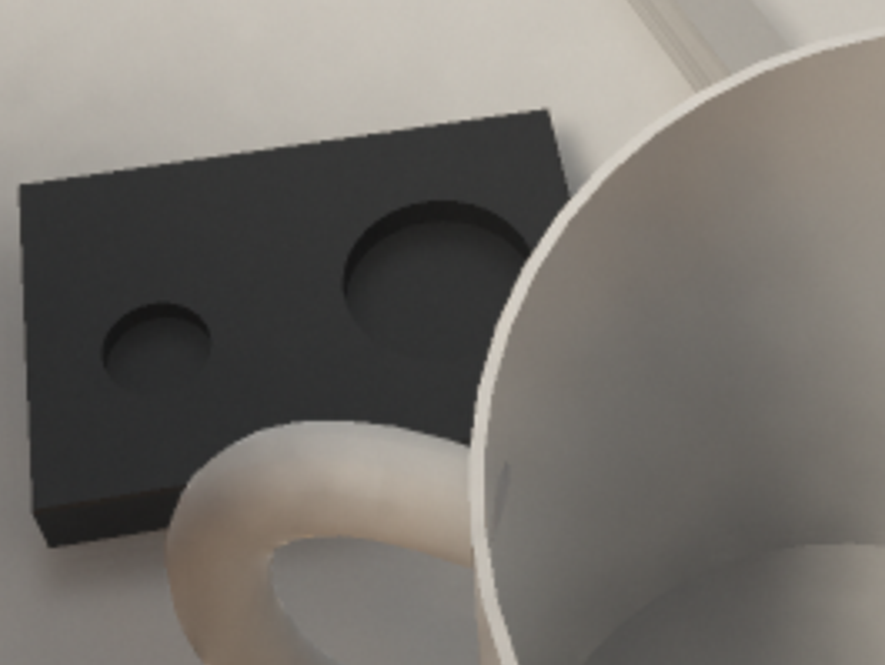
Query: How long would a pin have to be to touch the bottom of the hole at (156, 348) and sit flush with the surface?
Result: 0.4 cm
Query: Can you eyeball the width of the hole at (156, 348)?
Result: 1.5 cm
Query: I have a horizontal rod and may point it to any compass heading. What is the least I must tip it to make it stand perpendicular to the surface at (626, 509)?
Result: 1 degree
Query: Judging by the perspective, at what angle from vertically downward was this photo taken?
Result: 33 degrees
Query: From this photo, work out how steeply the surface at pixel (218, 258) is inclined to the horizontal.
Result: 0 degrees
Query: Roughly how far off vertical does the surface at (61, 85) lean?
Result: 90 degrees
